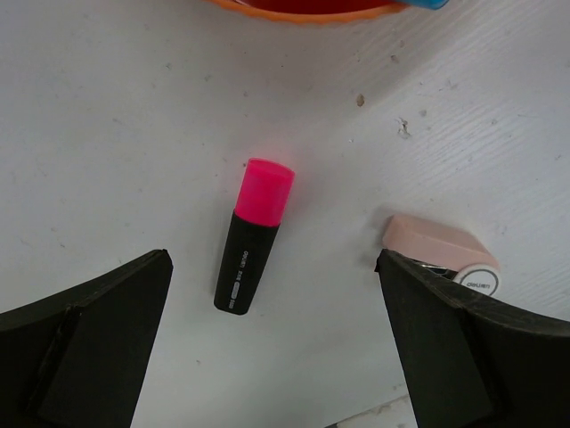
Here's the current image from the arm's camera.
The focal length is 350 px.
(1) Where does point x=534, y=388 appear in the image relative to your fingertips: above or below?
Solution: below
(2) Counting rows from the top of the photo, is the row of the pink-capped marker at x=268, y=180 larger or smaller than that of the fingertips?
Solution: smaller
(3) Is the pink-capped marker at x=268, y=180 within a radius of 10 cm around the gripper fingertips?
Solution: yes
